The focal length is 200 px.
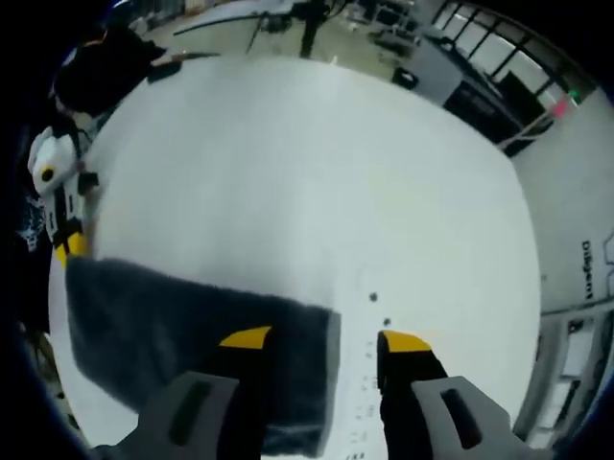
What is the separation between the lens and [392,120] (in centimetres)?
31.3

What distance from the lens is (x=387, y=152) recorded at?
0.28m

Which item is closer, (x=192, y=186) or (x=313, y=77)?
(x=192, y=186)

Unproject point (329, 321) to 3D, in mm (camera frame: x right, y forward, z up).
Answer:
(11, 194, -84)

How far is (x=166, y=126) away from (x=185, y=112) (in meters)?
0.04

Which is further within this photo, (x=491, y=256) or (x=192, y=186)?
(x=491, y=256)

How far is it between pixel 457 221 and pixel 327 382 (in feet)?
0.97

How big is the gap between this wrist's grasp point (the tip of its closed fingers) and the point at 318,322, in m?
0.07

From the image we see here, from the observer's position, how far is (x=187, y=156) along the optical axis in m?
0.21

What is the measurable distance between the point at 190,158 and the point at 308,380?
29.8cm

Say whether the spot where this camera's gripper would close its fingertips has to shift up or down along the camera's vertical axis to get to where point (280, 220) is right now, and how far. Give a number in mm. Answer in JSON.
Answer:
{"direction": "up", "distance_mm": 74}

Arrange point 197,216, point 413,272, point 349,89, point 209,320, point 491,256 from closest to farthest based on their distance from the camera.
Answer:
point 209,320 < point 197,216 < point 413,272 < point 491,256 < point 349,89

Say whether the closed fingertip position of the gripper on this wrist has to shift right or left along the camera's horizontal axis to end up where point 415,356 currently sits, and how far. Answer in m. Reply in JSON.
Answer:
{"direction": "right", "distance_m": 0.035}

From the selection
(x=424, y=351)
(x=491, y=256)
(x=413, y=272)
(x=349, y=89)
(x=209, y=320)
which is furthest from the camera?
(x=349, y=89)

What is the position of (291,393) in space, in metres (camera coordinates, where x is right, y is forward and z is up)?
(-0.028, 0.162, -0.158)

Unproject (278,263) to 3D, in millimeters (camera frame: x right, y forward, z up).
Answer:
(-40, 202, -25)

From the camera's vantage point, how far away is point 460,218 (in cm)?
27.9

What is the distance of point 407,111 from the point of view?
1.107 ft

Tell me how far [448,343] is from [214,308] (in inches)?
11.55

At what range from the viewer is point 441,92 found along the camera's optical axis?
4.098ft

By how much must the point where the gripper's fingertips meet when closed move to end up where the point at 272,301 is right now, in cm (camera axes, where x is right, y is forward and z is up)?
(-5.6, 6.1, -0.6)

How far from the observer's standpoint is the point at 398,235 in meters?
0.24

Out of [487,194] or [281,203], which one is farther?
[487,194]

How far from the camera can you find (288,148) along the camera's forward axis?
245 mm

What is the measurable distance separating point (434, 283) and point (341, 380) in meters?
0.17

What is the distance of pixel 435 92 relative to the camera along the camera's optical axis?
4.358ft

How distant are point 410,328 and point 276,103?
0.37m
